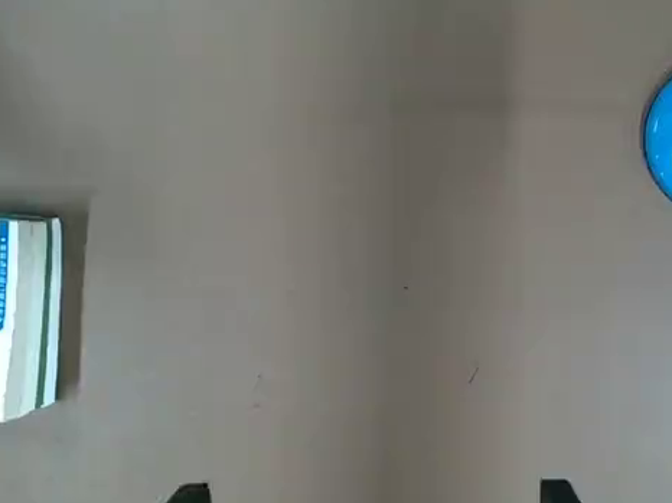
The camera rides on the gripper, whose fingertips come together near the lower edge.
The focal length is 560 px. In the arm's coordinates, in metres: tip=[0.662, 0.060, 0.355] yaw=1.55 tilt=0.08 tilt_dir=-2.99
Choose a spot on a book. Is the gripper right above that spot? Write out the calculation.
Book: at (3, 257)
Where the gripper would land: (408, 335)
Offset right in the picture: about -0.329 m
Offset up in the picture: about 0.071 m
Picture right, in the arm's axes = (cos(yaw), sin(yaw)) = (cos(1.55), sin(1.55)) = (0.021, 1.000)
Picture up, in the arm's axes = (-sin(yaw), cos(yaw)) = (-1.000, 0.021)
Move = offset right * picture right + offset up * picture up = -0.329 * (0.021, 1.000) + 0.071 * (-1.000, 0.021) = (-0.078, -0.328) m
Goal = tip + move = (0.662, 0.060) + (-0.078, -0.328) = (0.584, -0.268) m
Distance to move = sqrt((-0.078)^2 + (-0.328)^2) = 0.337 m
Lined up (within 0.02 m)? 0.337 >= 0.02, so no
